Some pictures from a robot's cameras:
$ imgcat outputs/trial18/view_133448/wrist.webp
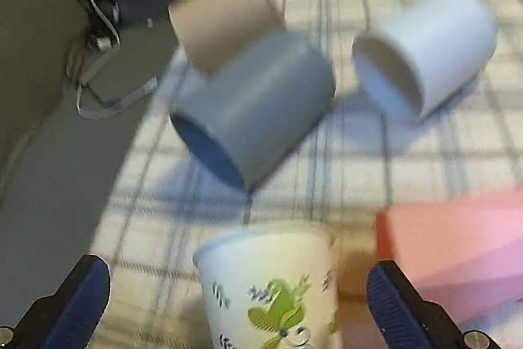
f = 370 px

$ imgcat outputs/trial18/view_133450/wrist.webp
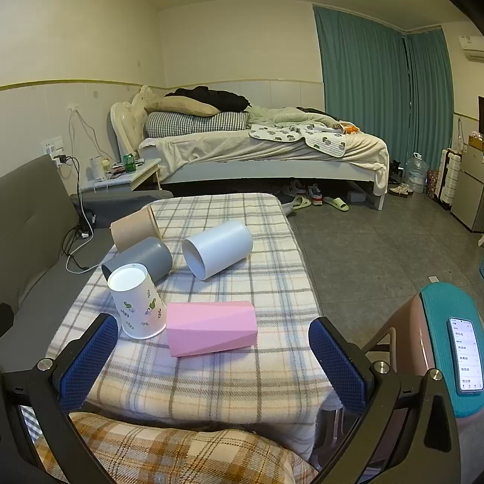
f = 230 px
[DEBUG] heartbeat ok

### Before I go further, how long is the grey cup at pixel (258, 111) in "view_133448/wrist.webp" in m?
0.115 meters

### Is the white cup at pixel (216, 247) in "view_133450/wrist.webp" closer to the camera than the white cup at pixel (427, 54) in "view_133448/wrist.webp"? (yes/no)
no

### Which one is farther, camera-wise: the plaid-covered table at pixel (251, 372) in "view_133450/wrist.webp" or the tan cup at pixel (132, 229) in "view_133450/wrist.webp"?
the tan cup

